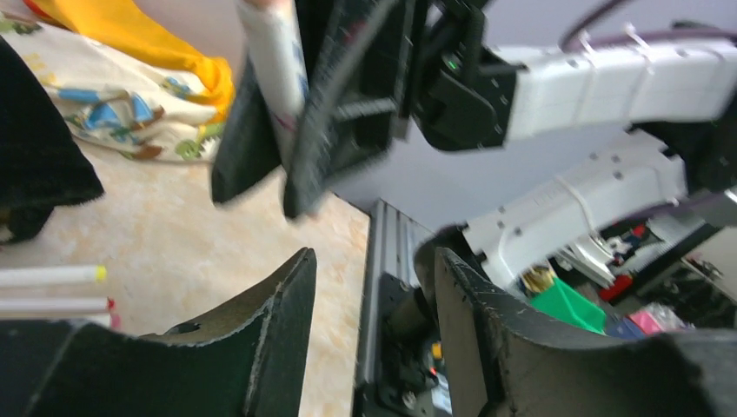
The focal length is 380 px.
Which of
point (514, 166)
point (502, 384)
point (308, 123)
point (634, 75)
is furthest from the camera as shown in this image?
point (514, 166)

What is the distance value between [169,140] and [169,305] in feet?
0.646

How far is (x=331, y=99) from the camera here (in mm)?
106

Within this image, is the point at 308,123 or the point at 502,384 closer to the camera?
the point at 502,384

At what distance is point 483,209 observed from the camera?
2.338 feet

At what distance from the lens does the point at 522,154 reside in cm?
65.6

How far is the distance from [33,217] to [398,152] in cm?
50.5

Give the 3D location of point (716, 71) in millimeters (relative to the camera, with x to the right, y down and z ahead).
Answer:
(252, -101, 274)

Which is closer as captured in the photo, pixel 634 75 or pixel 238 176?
pixel 238 176

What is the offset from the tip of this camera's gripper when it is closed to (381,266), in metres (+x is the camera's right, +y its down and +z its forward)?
(0.009, 0.063, 0.390)

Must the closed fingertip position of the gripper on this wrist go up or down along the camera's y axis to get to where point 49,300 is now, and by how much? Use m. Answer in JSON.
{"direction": "down", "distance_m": 0.044}

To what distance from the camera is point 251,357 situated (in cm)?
6.9

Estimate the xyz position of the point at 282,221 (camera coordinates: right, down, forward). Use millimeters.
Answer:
(-121, 16, 490)

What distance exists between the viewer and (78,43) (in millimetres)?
377

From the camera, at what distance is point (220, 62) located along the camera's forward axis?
51.2 cm

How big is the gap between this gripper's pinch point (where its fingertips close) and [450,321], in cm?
4.8

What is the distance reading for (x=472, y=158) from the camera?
2.181 ft

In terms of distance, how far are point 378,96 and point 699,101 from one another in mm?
289

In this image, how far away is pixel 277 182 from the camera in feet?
1.809

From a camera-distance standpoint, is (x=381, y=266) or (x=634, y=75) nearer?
(x=634, y=75)

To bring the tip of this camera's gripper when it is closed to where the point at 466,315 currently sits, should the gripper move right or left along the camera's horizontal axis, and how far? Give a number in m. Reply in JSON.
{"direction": "right", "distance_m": 0.022}

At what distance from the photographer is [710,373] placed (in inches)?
1.22

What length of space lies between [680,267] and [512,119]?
5.223 m

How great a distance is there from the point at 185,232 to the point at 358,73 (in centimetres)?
31.5

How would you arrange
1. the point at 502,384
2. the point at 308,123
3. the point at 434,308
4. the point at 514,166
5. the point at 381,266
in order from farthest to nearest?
the point at 514,166
the point at 381,266
the point at 434,308
the point at 308,123
the point at 502,384

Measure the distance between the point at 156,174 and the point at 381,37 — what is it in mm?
369

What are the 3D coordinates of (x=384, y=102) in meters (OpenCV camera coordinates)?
(0.004, -0.042, 0.148)
